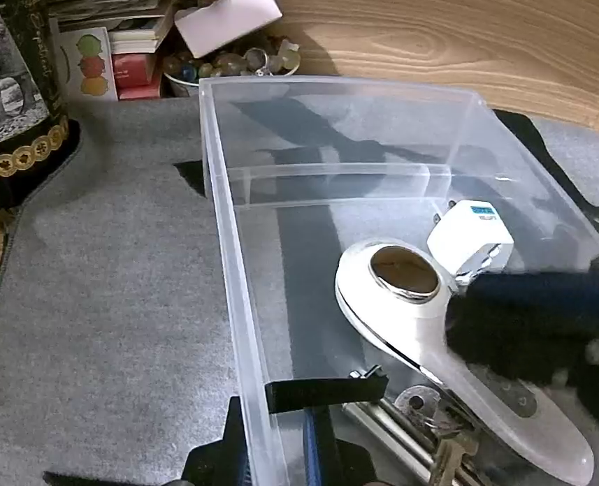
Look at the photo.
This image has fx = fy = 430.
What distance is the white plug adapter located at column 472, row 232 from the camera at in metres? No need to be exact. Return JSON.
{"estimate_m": 0.20}

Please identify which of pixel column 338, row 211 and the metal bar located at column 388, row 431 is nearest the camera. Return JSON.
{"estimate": "metal bar located at column 388, row 431"}

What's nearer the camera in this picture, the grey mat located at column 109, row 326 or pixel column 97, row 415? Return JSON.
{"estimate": "pixel column 97, row 415"}

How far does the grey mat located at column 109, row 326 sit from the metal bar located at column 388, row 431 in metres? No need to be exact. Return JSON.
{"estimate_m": 0.13}

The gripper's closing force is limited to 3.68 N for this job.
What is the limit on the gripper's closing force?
The closing force is limited to 3.68 N.

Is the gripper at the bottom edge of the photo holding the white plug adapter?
No, the plug adapter is lying free, away from that gripper.

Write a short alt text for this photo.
A clear bin on a grey fabric surface holds a white handheld device, a white plug adapter and some metal parts.

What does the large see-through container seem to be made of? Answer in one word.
Plastic

